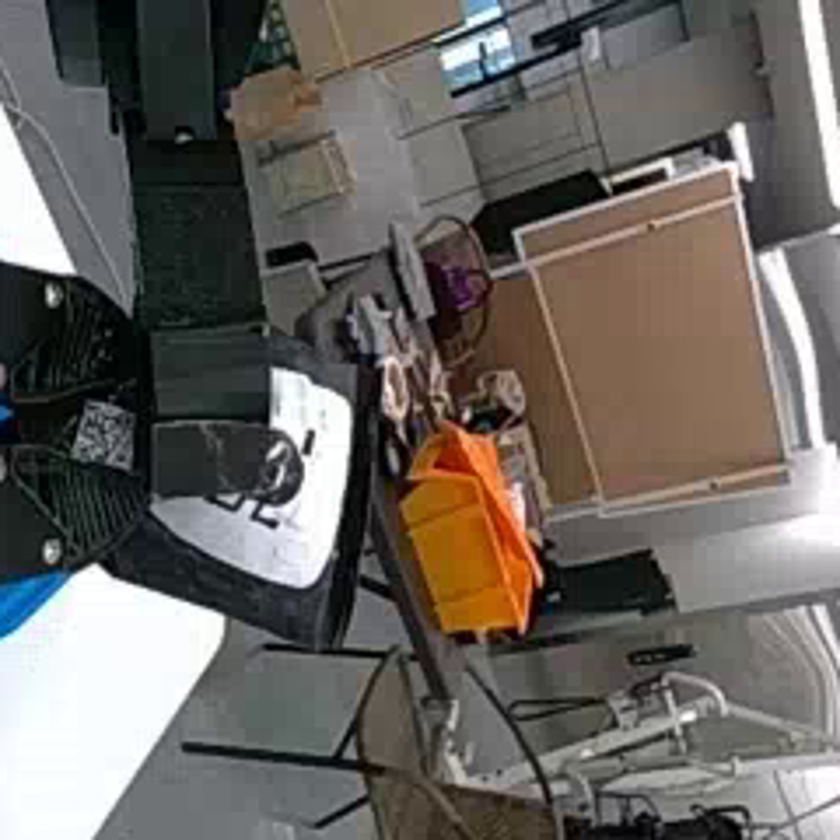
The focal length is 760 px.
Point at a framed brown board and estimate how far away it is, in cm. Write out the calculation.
Pixel: (635, 260)
Opposite edges: (623, 198), (697, 493)
Size in the image = √((697 − 623)² + (493 − 198)²) = 304 px
True size ≈ 131.7 cm
Distance from the camera = focal length × true size / size in the image = 760 × 131.7 / 304 = 329.2 cm
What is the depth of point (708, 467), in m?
3.293
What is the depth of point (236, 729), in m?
1.975
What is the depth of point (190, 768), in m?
1.775
